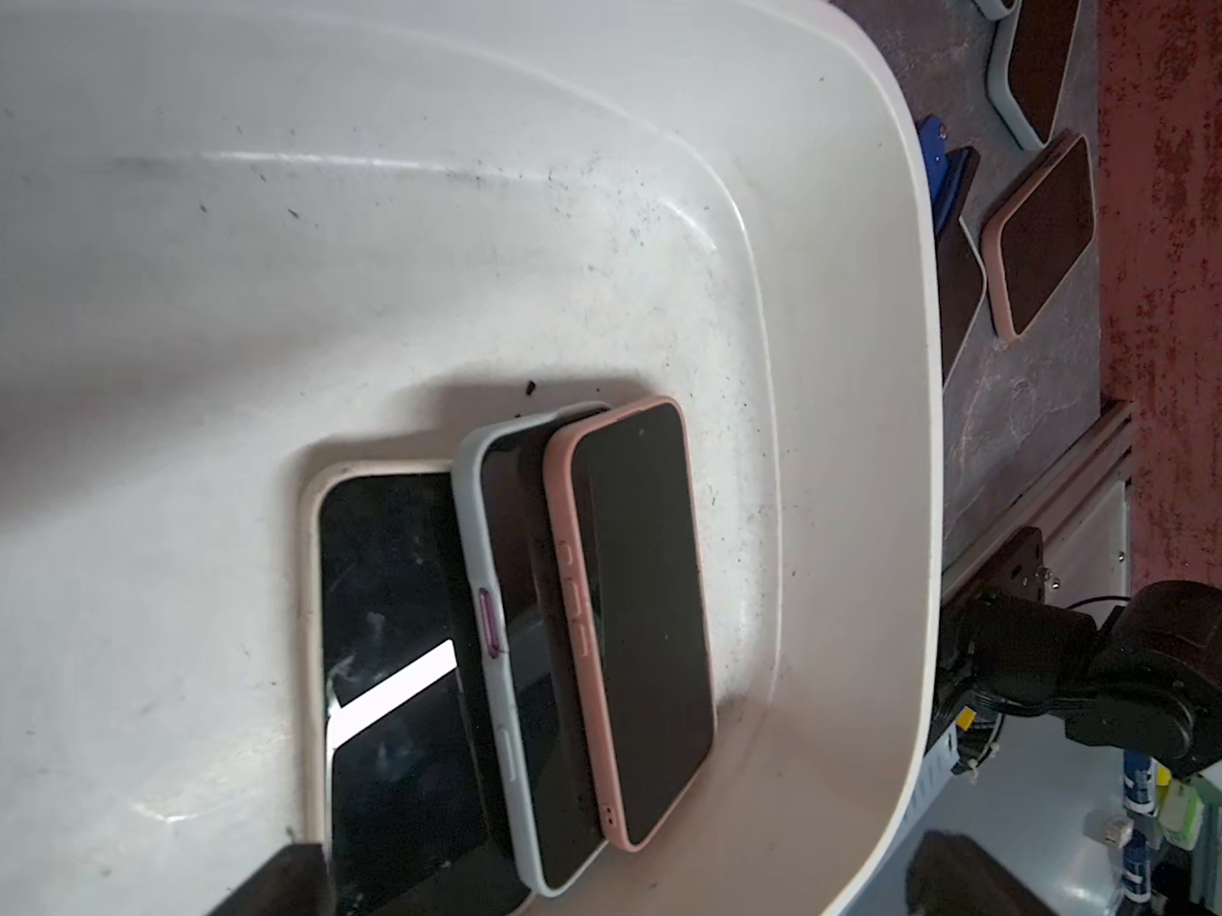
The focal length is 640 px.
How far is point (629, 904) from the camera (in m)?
0.234
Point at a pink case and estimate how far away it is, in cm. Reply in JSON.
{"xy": [558, 456], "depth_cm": 19.7}
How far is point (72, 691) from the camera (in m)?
0.156
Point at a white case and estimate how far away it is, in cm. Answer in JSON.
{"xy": [469, 504], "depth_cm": 18.2}
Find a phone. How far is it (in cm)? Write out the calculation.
Position in the image: (616, 460)
Opposite edges: (610, 411), (655, 831)
Span in pixels = √((655 - 610)² + (831 - 411)²) = 422 px
Actual span ≈ 14.9 cm
Distance from the camera = focal length × actual span / span in pixels = 640 × 14.9 / 422 = 22.6 cm
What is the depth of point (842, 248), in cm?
22.7
